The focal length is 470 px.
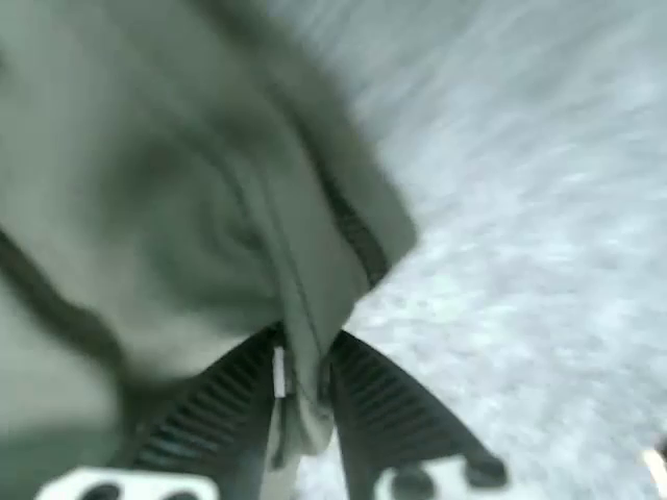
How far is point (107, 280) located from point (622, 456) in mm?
184

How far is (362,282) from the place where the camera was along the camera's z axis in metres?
0.126

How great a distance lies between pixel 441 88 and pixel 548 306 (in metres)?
0.075

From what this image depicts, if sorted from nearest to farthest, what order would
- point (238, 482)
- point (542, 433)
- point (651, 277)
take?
point (238, 482), point (651, 277), point (542, 433)

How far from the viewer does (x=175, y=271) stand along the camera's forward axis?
0.123 meters

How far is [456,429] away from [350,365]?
0.032 metres

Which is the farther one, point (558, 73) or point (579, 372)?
point (579, 372)

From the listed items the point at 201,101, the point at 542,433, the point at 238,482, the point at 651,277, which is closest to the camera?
the point at 238,482

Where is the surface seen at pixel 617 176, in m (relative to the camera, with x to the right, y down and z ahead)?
(0.076, -0.020, 0.127)

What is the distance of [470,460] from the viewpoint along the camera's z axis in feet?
0.258

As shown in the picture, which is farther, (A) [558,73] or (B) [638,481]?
(B) [638,481]

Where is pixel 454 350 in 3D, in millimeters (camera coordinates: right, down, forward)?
(38, 31, 146)

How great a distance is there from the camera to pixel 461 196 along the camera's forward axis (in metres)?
0.125

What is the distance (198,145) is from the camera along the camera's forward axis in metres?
0.112

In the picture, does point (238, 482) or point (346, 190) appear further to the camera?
point (346, 190)

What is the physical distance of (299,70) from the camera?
104 millimetres

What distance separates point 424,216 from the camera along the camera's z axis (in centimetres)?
12.6

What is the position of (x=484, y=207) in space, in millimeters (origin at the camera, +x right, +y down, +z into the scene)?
(41, -12, 127)

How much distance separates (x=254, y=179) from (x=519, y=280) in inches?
3.22

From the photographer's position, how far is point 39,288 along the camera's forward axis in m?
0.120

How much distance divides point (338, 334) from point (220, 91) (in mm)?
68

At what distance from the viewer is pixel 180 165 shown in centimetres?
11.4
